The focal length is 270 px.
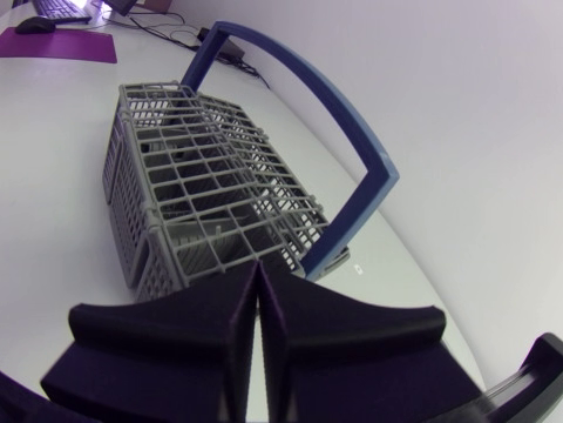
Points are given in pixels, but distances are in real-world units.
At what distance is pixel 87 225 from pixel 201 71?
19.2 centimetres

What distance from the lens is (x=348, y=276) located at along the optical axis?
16.09 inches

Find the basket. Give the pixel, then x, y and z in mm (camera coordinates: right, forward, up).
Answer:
(201, 176), at (-49, 157, 21)

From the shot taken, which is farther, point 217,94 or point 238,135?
point 217,94

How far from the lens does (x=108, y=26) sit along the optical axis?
0.572m

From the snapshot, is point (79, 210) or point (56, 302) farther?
point (79, 210)

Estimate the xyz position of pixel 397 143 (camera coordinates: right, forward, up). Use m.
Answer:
(0.302, 0.630, 0.170)

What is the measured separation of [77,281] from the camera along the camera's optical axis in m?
0.176

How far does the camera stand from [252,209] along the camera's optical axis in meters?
0.165

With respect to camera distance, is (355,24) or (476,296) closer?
(476,296)

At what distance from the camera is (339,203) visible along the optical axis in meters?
0.563

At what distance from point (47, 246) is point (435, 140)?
73.7 centimetres

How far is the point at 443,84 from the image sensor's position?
514mm

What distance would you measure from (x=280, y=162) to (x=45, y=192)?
255 mm

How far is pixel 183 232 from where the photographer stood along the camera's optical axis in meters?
0.128

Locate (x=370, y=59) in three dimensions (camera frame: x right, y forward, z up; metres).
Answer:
(0.258, 0.635, 0.422)

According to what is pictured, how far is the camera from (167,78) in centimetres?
52.4

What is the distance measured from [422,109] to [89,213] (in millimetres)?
700
